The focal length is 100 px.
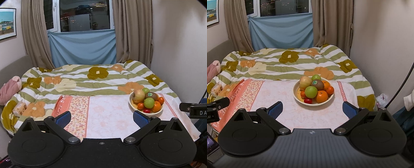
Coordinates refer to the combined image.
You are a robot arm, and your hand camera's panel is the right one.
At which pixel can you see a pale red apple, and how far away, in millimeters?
(305, 82), 449 millimeters

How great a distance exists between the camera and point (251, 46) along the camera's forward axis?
1427 millimetres

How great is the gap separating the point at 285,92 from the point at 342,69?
2.323 ft

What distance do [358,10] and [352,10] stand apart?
0.14m

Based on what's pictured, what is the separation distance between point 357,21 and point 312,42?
34.17 inches

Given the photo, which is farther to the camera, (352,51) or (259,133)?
(352,51)

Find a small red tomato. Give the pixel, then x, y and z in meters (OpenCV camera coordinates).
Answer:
(308,100), at (-0.016, 0.092, 0.410)

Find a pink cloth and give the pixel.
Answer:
(279, 93)

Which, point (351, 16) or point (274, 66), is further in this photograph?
point (351, 16)

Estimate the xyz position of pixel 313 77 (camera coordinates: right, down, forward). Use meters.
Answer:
(0.011, -0.013, 0.499)

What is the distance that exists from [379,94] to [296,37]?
59.31 inches

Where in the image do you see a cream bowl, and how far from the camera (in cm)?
(296, 98), 41.0 cm

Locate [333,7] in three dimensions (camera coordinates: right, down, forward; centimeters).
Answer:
(30.8, -101.9, 106.8)

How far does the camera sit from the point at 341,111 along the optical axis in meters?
0.39

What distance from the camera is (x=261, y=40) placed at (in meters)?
1.49

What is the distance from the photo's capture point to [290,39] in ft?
5.09

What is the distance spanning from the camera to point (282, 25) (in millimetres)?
1399

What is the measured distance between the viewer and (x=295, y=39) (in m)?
1.56

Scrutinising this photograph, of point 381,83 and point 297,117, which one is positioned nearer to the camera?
point 297,117

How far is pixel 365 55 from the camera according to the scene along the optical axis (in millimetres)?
1108

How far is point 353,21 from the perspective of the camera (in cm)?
122.3

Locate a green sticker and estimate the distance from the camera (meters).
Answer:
[315, 82], 0.430 meters
